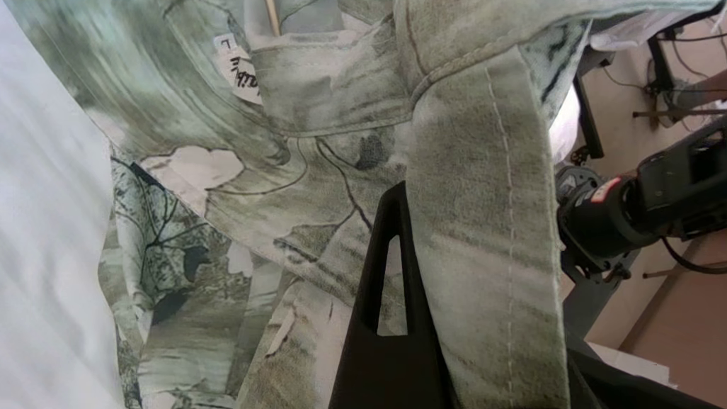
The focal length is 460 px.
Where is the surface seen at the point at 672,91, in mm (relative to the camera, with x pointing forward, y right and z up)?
(1597, 1116, 407)

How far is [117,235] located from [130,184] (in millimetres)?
40

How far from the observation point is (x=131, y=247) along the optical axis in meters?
0.357

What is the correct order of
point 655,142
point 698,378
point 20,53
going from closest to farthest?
point 20,53, point 698,378, point 655,142

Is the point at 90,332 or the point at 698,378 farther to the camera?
the point at 698,378

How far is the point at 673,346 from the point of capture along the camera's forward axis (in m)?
1.347

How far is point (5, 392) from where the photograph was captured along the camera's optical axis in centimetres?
32.1

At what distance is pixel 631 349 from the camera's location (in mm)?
1420

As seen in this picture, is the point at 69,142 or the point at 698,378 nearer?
the point at 69,142

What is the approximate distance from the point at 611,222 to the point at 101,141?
0.495 meters

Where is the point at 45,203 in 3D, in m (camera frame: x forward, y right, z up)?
(0.336, -0.226, 0.001)

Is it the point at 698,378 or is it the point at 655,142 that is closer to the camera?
the point at 698,378

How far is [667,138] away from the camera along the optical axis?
5.476ft

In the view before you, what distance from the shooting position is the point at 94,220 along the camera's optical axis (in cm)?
35.0

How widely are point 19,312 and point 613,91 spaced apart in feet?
5.638

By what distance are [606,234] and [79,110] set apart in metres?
0.517

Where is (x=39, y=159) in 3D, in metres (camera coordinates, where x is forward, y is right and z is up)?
(0.336, -0.230, 0.032)

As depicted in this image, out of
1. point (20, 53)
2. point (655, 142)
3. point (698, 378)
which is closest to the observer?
point (20, 53)

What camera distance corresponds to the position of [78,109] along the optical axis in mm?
351

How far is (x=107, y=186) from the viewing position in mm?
357

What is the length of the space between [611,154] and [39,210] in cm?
161.1

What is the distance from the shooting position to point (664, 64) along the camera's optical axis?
1.607 metres

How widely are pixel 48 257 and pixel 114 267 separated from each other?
42mm
